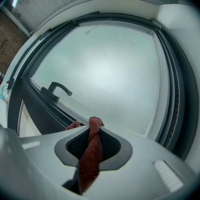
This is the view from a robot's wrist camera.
pixel [62, 122] ↔ pixel [66, 104] distance (cm) = 10.4
closest between pixel [136, 69] and pixel [130, 131] = pixel [130, 131]
farther one between pixel [62, 122] and pixel [66, 104] = pixel [66, 104]
camera range to pixel [131, 66] (cm) = 20.3
true distance pixel [131, 66] to pixel [96, 82] (cm) = 15.6
